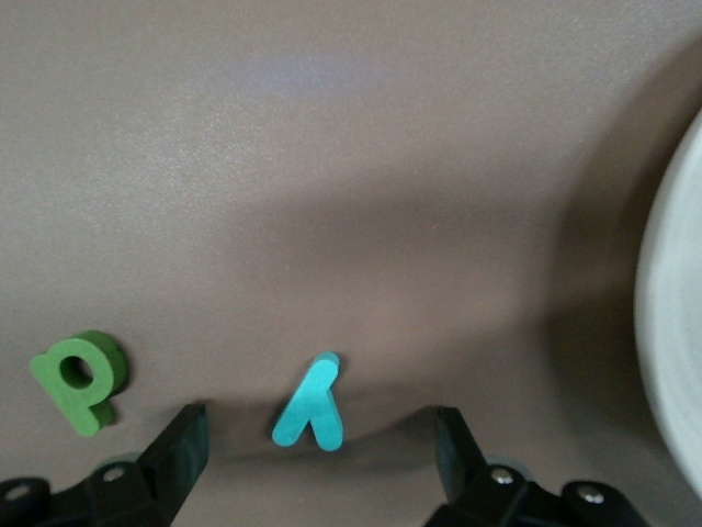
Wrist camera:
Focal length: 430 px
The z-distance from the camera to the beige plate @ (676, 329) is 12.9 centimeters.
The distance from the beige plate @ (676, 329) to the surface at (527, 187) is 6.3 centimeters.
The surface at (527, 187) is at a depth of 13.6 centimeters.
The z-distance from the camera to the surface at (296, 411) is 14.2 centimeters.
